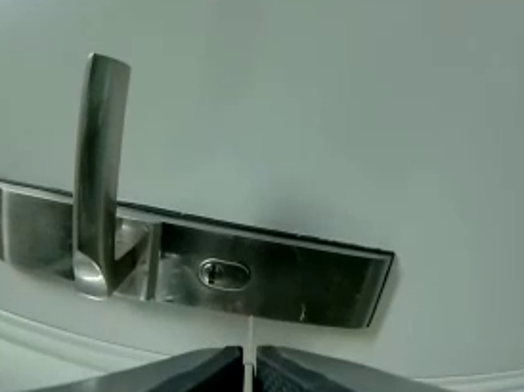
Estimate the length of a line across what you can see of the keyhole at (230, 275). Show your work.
Physical size ~ 3.8 cm
Edges: (197, 270), (250, 279)
Apparent size = sqrt((250 - 197)**2 + (279 - 270)**2) = 54 px
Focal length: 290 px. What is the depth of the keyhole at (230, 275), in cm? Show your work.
Depth = focal length * physical size / apparent size = 290 * 3.8 / 54 = 20.4 cm
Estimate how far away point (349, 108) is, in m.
0.190
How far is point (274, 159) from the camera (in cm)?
19.6
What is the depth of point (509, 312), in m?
0.236
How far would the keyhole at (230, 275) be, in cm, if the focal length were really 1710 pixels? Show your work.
Depth = focal length * physical size / apparent size = 1710 * 3.8 / 54 = 120.3 cm
